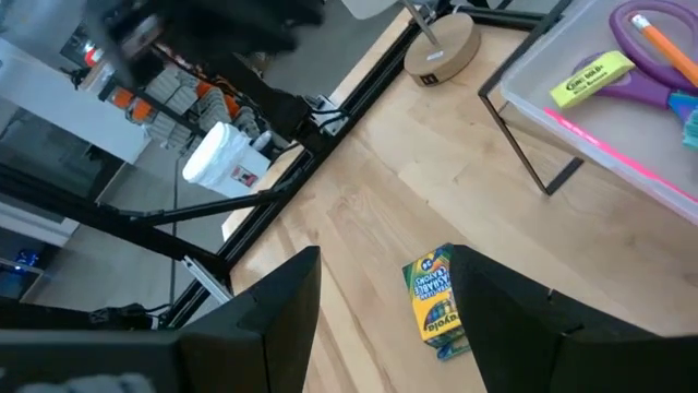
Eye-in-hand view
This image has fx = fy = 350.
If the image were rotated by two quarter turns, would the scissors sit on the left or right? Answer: left
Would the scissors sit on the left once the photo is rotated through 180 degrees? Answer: yes
